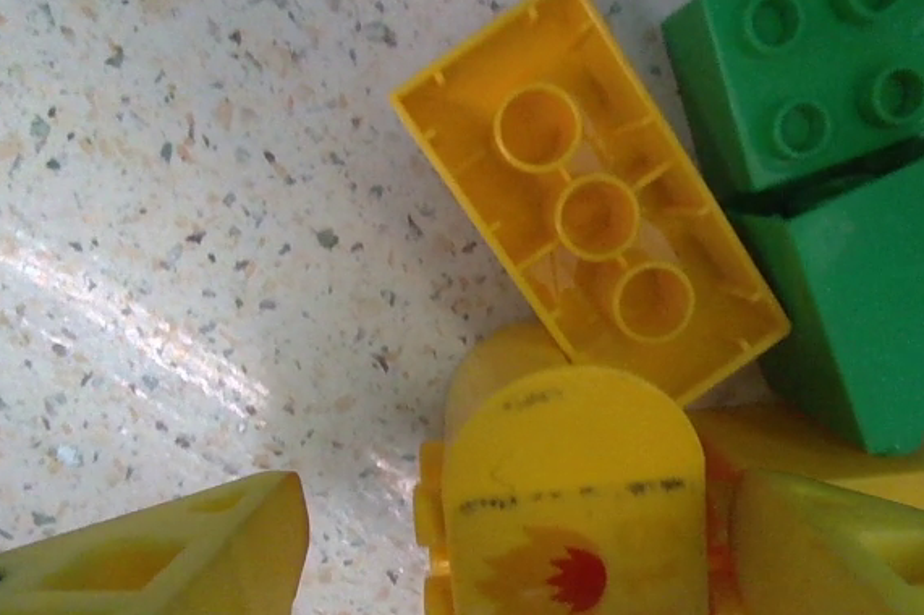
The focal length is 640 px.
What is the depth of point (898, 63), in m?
0.09
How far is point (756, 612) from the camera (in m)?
0.09
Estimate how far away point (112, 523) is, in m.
0.07
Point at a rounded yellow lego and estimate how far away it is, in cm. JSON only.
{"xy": [572, 521], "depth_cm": 9.1}
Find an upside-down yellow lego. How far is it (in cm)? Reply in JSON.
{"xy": [596, 216], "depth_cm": 9.7}
